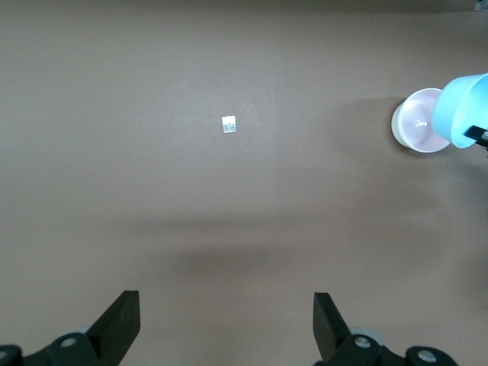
**Question:** does the small white square fall within 8.2 inches of gripper tips
Reply YES or NO.
**Answer:** NO

